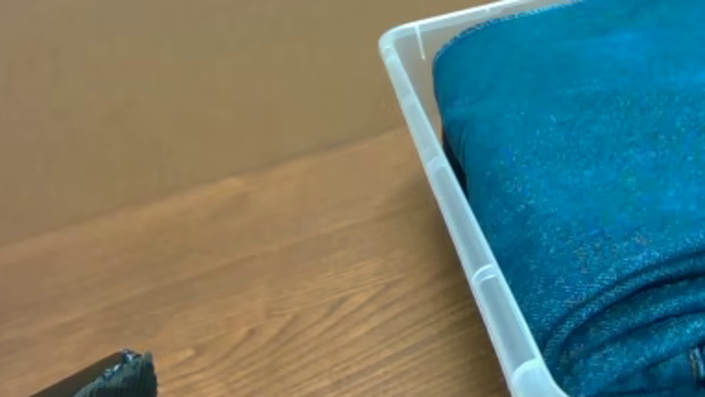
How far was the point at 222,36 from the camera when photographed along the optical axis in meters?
0.570

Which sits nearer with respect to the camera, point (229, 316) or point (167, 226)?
point (229, 316)

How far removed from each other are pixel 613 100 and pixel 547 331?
138 millimetres

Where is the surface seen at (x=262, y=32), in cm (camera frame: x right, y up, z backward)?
(-8.2, 15.6, -57.3)

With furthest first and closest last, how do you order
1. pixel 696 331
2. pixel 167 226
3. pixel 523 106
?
pixel 167 226 > pixel 523 106 > pixel 696 331

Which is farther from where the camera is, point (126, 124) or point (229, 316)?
point (126, 124)

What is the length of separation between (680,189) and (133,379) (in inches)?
7.56

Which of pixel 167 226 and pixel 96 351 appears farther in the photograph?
pixel 167 226

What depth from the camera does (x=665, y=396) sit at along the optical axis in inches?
7.29

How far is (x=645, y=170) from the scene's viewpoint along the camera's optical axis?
0.733 ft

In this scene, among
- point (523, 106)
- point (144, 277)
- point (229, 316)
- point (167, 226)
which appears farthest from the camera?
point (167, 226)

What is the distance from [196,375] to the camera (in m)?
0.385

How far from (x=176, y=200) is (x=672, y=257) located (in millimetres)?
510

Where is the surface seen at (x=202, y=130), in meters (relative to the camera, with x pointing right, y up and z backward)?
(-0.143, 0.067, -0.606)

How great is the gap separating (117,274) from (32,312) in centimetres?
6.4

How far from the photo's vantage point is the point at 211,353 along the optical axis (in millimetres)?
399

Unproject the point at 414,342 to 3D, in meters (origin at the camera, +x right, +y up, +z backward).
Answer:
(0.037, -0.085, -0.355)

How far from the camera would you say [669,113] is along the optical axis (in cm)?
25.1

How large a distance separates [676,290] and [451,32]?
1.018 feet

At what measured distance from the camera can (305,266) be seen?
0.454 metres

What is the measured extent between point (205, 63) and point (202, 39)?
0.022 m

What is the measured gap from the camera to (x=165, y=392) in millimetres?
380

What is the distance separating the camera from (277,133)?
61.8cm
